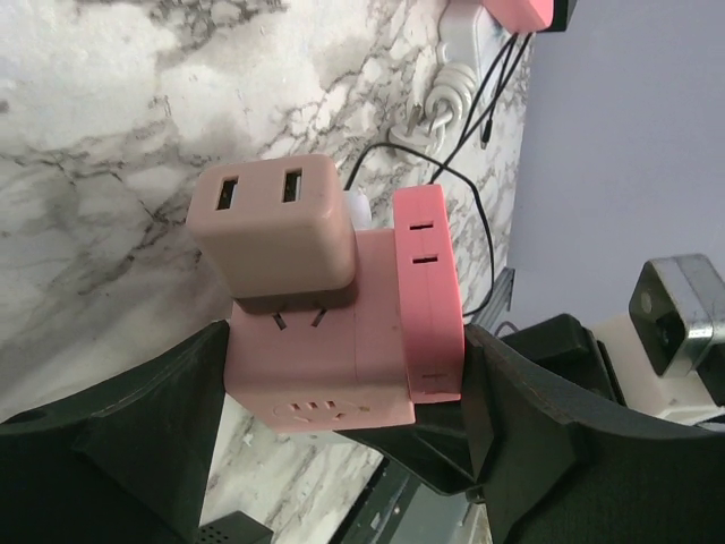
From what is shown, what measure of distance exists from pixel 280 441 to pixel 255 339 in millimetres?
150

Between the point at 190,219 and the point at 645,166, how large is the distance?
0.717 metres

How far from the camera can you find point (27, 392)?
13.4 cm

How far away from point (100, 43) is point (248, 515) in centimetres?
23.9

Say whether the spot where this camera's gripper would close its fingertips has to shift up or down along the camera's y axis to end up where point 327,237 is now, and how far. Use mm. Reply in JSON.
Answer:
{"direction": "up", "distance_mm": 29}

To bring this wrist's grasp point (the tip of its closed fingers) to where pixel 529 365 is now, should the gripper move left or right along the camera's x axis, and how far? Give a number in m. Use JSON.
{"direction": "right", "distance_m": 0.046}

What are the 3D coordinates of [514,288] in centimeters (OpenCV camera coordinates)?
(28.2, 2.1, 84.3)

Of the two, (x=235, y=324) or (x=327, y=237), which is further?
(x=235, y=324)

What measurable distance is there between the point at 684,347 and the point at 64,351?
22.6cm

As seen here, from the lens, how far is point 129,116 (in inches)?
5.64

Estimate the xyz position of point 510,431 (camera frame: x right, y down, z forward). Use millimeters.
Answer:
(31, 33, 95)

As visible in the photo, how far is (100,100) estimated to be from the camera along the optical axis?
0.134 m

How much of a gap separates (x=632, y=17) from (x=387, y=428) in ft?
2.144

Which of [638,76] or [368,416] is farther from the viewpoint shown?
[638,76]

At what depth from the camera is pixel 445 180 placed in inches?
16.66

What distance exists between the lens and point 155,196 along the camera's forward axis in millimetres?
158

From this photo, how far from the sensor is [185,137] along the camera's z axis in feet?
0.536

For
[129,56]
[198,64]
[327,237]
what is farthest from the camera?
[198,64]

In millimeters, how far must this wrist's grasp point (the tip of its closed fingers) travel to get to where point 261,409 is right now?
37

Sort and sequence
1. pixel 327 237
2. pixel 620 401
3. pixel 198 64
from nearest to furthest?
1. pixel 327 237
2. pixel 198 64
3. pixel 620 401

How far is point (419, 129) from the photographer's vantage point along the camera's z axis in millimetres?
299

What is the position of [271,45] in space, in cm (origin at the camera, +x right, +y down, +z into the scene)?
(-4.1, -10.0, 19.0)

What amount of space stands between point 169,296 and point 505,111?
517 millimetres

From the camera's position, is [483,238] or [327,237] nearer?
[327,237]

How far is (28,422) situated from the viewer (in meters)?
0.069

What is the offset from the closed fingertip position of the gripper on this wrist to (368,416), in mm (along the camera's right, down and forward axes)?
(8, 29, 4)

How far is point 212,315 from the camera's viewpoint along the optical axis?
0.195 meters
